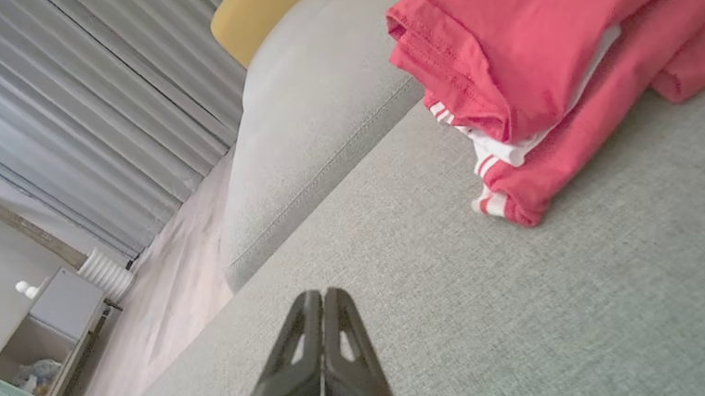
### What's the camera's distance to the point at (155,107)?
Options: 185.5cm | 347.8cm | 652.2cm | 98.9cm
347.8cm

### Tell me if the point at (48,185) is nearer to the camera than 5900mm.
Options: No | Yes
Yes

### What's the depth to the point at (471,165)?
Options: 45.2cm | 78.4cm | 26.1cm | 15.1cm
26.1cm

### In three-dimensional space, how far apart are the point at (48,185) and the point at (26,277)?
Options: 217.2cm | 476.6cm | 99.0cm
99.0cm

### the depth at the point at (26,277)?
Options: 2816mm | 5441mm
2816mm

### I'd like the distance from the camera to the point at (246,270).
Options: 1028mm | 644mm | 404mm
644mm

